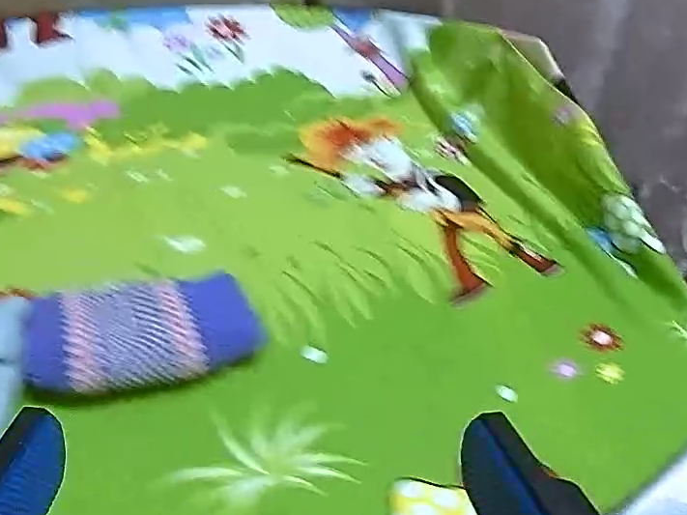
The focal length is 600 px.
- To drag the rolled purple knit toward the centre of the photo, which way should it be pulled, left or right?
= right
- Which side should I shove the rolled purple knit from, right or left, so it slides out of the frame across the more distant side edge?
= left
